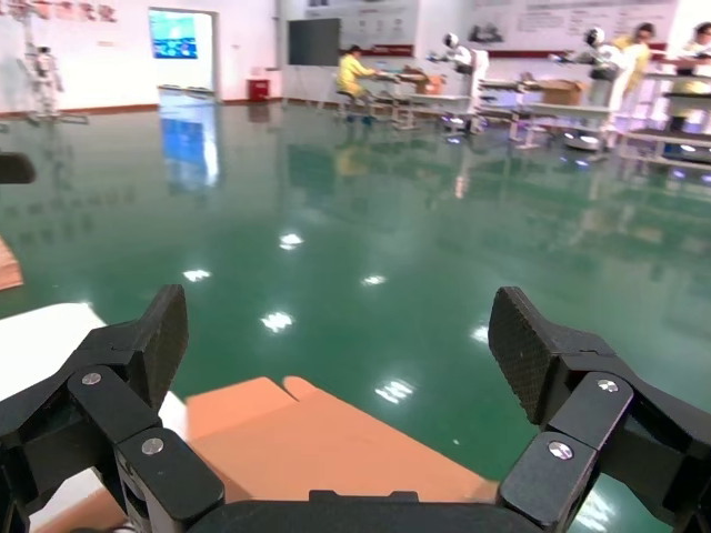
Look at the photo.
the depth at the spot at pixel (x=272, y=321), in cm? 214.2 cm
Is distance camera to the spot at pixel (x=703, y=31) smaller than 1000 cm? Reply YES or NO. YES
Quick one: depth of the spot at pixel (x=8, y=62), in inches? 237.1 in
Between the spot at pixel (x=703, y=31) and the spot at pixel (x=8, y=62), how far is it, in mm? 8070 mm
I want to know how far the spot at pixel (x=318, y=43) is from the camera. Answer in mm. 7394 mm
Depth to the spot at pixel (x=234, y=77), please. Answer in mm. 7536 mm
